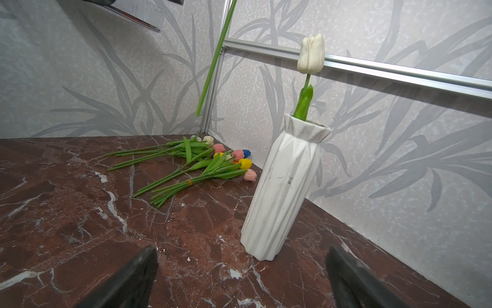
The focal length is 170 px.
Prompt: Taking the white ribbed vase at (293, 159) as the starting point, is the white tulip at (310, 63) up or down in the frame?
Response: Up.

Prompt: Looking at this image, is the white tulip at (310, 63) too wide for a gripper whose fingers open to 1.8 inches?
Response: No.

